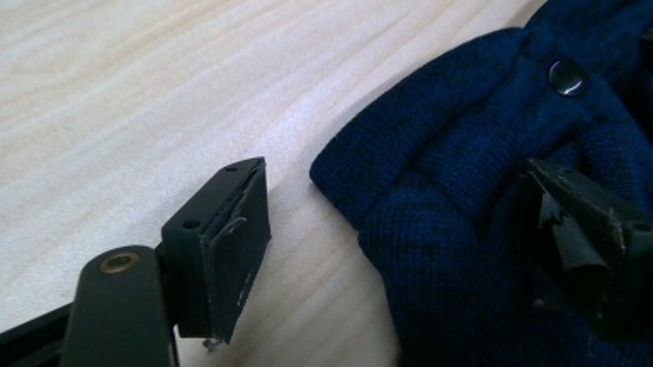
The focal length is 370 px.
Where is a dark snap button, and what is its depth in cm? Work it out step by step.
Position in the image: (565, 77)
Edges: (552, 64), (579, 90)
Size in pixels = sqrt((579 - 552)^2 + (90 - 64)^2) = 37 px
Physical size: about 1.0 cm
Distance from the camera = focal length * physical size / size in pixels = 370 * 1.0 / 37 = 10.0 cm
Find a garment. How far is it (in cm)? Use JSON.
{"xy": [476, 180], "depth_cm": 8.9}
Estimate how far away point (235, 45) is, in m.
0.129
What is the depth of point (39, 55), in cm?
11.6
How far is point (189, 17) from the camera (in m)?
0.130
